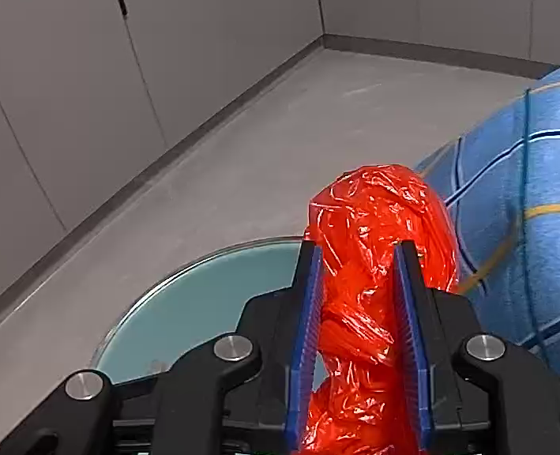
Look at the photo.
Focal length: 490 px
Looking through the camera, the surface at (x=456, y=8) is about 142.5 cm away.
The distance from the camera to the surface at (x=419, y=347) is 8.5 cm.
The picture puts the surface at (x=77, y=1) at a depth of 99.4 cm.
